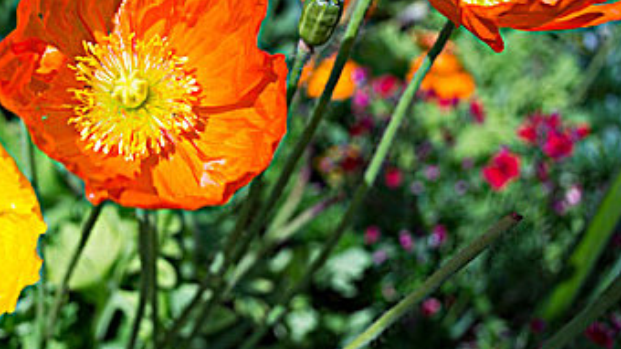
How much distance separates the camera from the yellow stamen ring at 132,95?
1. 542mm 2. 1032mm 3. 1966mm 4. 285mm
4. 285mm
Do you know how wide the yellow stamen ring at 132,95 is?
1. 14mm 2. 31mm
2. 31mm
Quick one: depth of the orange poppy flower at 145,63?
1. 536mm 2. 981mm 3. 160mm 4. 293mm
4. 293mm
